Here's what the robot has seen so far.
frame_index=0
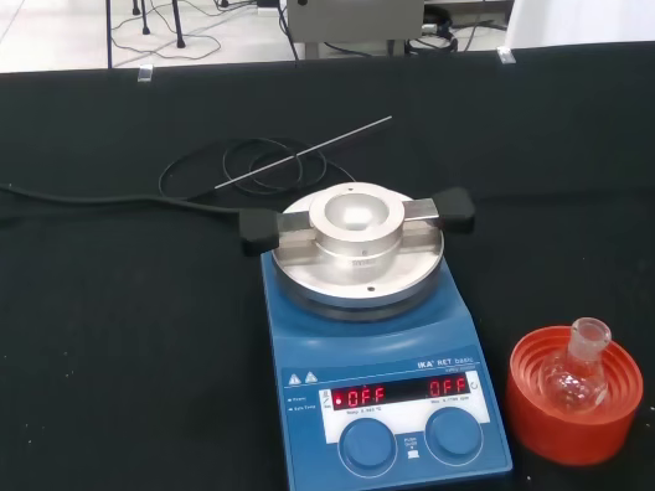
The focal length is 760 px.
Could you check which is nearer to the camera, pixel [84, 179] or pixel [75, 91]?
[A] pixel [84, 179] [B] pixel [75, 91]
[A] pixel [84, 179]

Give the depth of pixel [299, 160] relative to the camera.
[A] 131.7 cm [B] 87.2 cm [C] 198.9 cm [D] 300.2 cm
[B] 87.2 cm

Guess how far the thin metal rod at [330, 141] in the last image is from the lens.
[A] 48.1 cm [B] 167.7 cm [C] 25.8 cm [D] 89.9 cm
[D] 89.9 cm

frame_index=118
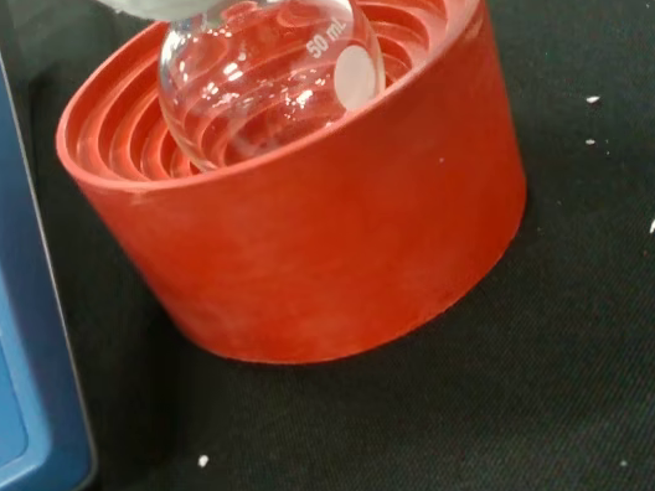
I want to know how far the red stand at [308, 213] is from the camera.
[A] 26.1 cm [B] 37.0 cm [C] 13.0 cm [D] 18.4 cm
[C] 13.0 cm

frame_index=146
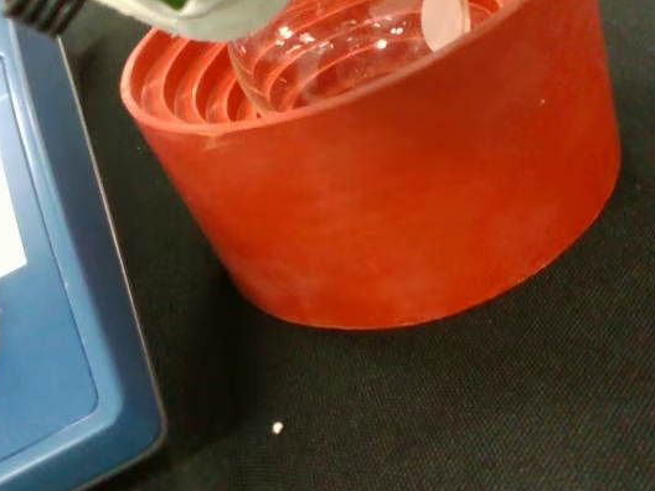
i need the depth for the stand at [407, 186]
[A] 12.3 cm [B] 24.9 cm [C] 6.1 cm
[A] 12.3 cm

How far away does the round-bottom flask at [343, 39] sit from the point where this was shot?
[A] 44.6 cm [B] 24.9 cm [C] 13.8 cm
[C] 13.8 cm

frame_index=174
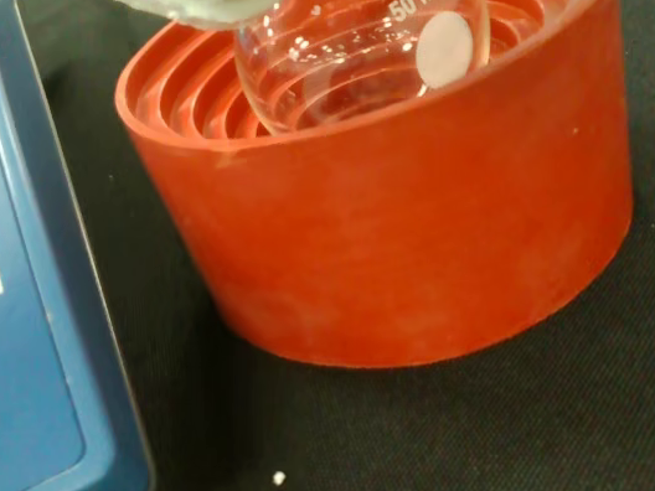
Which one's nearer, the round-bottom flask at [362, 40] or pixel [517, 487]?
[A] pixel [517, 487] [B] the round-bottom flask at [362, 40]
[A] pixel [517, 487]

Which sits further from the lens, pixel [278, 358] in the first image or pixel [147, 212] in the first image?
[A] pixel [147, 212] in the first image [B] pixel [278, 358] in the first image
[A] pixel [147, 212] in the first image

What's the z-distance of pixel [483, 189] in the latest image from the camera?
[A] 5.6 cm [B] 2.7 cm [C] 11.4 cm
[C] 11.4 cm

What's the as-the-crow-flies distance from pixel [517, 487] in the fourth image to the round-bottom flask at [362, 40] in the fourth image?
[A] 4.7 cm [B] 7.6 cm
[B] 7.6 cm

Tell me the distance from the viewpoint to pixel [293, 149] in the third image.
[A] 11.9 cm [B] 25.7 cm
[A] 11.9 cm

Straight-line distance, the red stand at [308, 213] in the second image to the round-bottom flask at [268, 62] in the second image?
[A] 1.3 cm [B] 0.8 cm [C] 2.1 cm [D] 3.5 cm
[D] 3.5 cm

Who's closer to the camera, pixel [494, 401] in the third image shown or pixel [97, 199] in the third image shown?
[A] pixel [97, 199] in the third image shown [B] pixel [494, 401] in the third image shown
[B] pixel [494, 401] in the third image shown

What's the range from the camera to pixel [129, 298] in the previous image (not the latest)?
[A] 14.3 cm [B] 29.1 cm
[A] 14.3 cm

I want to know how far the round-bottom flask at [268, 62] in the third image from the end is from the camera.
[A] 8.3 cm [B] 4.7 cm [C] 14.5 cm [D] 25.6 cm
[C] 14.5 cm

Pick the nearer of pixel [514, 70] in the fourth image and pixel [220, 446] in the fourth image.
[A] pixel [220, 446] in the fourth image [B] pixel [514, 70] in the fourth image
[B] pixel [514, 70] in the fourth image

